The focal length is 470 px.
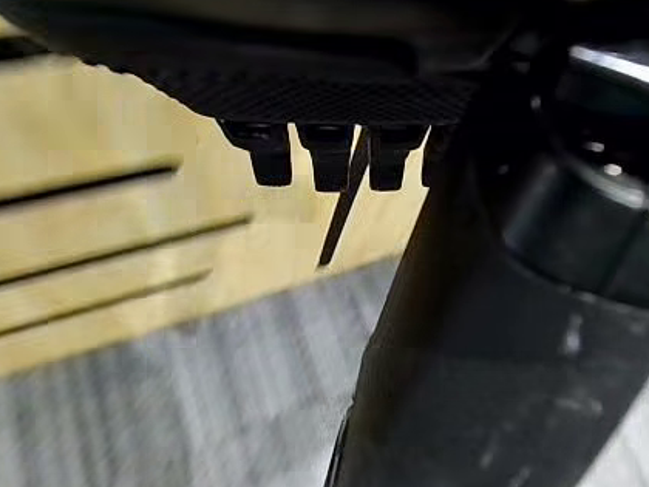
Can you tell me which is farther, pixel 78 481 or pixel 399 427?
pixel 78 481

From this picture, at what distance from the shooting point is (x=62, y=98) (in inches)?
7.59

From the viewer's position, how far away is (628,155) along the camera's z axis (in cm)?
4.6

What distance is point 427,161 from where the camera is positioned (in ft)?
0.47

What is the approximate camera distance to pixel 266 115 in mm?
91

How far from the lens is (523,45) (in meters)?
0.05

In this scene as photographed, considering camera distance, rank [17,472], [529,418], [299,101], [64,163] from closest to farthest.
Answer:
[529,418]
[299,101]
[64,163]
[17,472]

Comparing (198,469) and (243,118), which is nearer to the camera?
(243,118)

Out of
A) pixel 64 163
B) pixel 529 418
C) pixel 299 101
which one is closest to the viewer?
pixel 529 418

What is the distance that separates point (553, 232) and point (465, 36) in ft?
0.08

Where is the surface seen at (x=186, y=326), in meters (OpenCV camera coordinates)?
(-0.172, 0.105, 0.612)

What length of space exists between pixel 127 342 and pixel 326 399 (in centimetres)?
25.4

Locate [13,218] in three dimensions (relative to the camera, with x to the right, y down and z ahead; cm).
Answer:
(-15.8, -1.3, 25.6)

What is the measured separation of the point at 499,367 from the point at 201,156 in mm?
229

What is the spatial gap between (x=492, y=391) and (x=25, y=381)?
0.64 metres

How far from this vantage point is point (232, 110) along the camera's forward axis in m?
0.09

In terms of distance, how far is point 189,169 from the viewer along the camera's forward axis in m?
0.27

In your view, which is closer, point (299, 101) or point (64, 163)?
point (299, 101)

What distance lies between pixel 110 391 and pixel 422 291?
1.963 feet

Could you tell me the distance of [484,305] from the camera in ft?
0.18

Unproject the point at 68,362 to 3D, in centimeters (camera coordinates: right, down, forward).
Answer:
(-29.7, 14.0, 58.3)

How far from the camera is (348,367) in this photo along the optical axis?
0.61m
